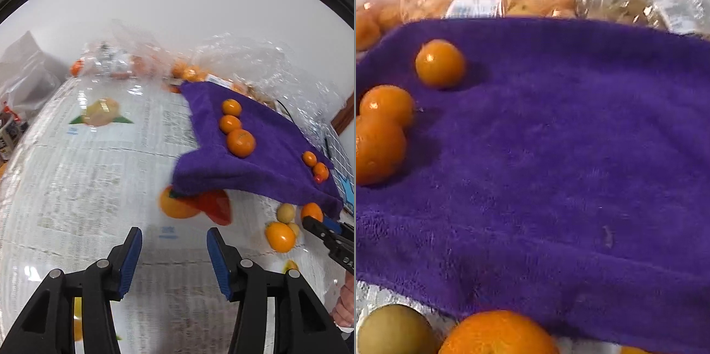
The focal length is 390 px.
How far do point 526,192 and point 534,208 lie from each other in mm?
11

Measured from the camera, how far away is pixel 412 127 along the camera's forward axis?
0.234m

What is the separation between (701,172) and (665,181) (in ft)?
0.073

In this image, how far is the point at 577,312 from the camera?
12.4cm

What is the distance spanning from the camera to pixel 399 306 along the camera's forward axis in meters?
0.128

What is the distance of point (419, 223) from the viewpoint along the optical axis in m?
0.131

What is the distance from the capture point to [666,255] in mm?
154

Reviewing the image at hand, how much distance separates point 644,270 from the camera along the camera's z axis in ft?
0.369

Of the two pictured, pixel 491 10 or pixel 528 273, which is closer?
pixel 528 273

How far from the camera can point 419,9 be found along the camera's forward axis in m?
0.356

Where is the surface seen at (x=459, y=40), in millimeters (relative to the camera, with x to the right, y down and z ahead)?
(-53, -108, 286)

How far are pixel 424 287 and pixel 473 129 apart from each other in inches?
4.39

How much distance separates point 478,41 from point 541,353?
0.792 ft

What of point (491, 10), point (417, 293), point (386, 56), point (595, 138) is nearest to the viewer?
point (417, 293)

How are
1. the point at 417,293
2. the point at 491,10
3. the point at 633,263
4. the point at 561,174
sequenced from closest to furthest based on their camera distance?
the point at 633,263
the point at 417,293
the point at 561,174
the point at 491,10

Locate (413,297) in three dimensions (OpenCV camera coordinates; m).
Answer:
(-0.048, 0.048, 0.147)

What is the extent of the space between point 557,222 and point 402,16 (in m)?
0.305

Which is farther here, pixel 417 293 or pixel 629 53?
pixel 629 53

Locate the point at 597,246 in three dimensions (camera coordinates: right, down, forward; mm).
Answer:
(27, 28, 158)

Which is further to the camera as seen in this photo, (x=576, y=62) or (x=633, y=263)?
(x=576, y=62)

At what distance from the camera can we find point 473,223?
17.1 centimetres

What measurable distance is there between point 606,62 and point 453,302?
0.661ft

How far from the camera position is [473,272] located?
4.97 inches
